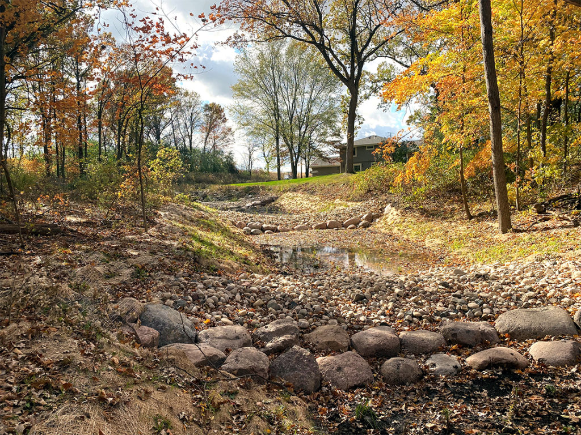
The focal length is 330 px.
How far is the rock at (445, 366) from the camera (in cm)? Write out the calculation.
Endpoints: (426, 364), (460, 365)
Physical size ≈ 35.6 cm
Size in pixels = √((460 − 426)² + (365 − 364)²) = 34 px
Depth = focal length × physical size ÷ size in pixels = 330 × 35.6 ÷ 34 = 345.5 cm
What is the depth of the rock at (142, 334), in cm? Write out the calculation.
Endpoints: (121, 328), (159, 339)
Physical size ≈ 40.4 cm
Size in pixels = √((159 − 121)² + (339 − 328)²) = 40 px
Depth = focal length × physical size ÷ size in pixels = 330 × 40.4 ÷ 40 = 333.3 cm
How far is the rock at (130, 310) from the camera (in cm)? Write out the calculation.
Endpoints: (118, 302), (138, 319)
Physical size ≈ 29.7 cm
Size in pixels = √((138 − 118)² + (319 − 302)²) = 26 px
Depth = focal length × physical size ÷ size in pixels = 330 × 29.7 ÷ 26 = 377.0 cm
